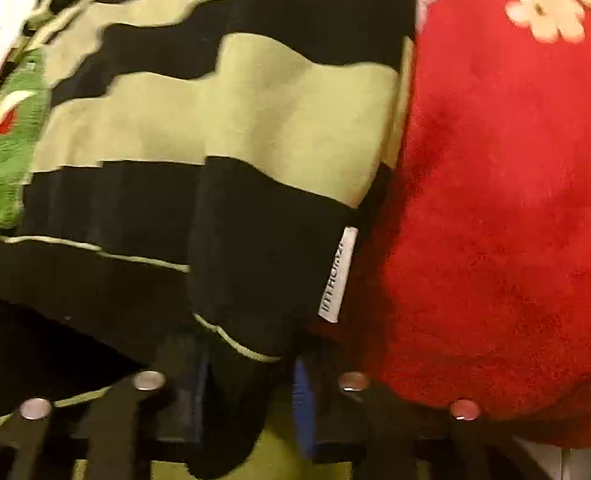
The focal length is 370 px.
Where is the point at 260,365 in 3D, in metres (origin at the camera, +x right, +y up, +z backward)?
(-0.008, -0.033, -0.093)

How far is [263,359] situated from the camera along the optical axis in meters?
0.093

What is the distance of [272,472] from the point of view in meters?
0.127

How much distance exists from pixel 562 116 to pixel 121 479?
0.437 ft

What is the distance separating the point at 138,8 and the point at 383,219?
0.183m

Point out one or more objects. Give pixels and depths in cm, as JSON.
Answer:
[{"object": "red floral blanket", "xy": [557, 196], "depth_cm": 8.3}, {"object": "white label", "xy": [335, 279], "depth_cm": 10.0}, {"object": "sweater", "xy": [253, 92], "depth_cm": 10.5}]

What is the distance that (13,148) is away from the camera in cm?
23.8

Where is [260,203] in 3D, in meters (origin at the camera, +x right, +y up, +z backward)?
(-0.010, 0.010, -0.102)

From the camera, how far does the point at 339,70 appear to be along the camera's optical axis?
0.103 metres

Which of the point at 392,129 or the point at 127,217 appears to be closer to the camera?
the point at 392,129

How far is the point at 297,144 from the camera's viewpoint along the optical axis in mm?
104

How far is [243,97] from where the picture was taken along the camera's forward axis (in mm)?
104

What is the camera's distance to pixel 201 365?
87 millimetres

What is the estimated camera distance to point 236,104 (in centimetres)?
10.5

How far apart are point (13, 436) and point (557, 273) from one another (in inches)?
5.29

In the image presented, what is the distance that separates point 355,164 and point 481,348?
6.3 cm

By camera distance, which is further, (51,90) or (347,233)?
(51,90)

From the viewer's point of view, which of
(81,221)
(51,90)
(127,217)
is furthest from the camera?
(51,90)
